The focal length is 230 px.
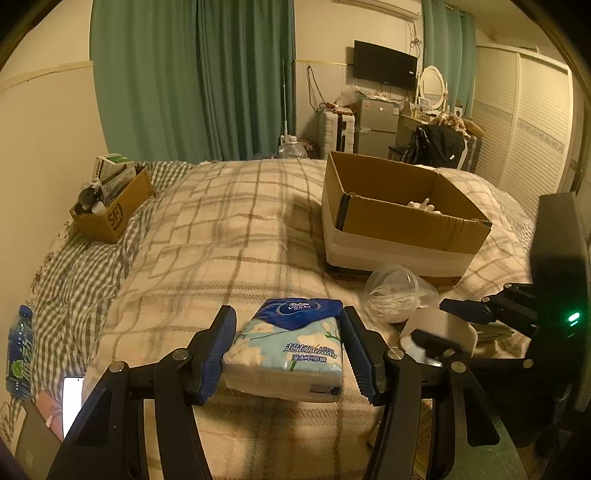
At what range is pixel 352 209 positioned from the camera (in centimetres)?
21.5

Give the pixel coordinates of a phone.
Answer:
[72,399]

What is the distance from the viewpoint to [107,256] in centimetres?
37.8

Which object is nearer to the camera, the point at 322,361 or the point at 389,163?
the point at 322,361

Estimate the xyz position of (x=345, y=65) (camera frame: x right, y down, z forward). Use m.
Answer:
(0.576, -1.856, 1.636)

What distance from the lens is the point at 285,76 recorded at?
1.77m

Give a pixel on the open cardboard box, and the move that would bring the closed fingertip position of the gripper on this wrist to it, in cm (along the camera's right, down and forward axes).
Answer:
[403,222], offset (12.0, -6.6, 8.2)

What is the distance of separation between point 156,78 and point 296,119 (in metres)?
1.50

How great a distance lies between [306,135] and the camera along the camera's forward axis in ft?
7.08

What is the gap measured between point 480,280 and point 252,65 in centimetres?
242.6

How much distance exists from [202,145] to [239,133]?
16.63 inches

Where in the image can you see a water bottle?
(19, 351)

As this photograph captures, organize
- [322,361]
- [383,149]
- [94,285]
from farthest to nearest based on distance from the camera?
1. [383,149]
2. [94,285]
3. [322,361]

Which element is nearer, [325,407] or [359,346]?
[359,346]

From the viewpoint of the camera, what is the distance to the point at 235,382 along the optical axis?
8.7 centimetres

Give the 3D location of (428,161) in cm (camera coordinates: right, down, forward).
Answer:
(95.3, -61.7, 122.6)

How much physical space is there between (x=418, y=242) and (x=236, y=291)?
0.652 feet

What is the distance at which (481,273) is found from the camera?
9.77 inches

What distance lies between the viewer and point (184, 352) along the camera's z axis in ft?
0.25

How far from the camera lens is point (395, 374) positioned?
0.07m
